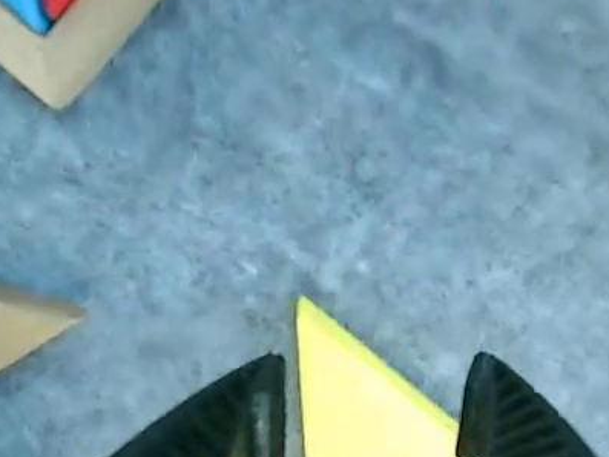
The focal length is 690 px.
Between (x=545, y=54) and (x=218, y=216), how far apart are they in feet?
0.237

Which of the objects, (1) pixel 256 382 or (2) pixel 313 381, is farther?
(2) pixel 313 381

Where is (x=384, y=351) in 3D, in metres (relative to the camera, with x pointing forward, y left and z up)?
(0.157, -0.018, -0.028)

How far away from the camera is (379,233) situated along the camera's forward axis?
14.6 centimetres

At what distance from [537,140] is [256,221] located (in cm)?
5.9

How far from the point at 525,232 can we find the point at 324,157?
4.5cm

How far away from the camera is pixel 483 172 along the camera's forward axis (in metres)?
0.139

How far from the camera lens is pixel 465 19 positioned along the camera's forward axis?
0.418ft

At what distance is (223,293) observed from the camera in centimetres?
15.4

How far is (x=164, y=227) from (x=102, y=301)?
2.4 cm

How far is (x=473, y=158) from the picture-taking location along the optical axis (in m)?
0.138

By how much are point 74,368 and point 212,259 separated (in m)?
0.045

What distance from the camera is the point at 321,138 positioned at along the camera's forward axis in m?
0.138

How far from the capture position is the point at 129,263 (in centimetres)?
15.3

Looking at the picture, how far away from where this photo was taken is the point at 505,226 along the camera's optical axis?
0.143m

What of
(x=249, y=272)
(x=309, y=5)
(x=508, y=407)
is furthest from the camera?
(x=249, y=272)

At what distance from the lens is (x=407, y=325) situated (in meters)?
0.154

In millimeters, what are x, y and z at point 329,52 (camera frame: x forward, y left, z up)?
(132, -5, 33)

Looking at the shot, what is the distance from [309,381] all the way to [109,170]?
0.205 feet

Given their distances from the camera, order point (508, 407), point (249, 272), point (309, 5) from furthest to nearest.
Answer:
point (249, 272) → point (309, 5) → point (508, 407)

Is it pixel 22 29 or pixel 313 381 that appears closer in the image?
pixel 22 29

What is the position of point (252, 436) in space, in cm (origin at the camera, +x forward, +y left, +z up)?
(11.0, 0.8, -3.3)

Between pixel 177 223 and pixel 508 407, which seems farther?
pixel 177 223
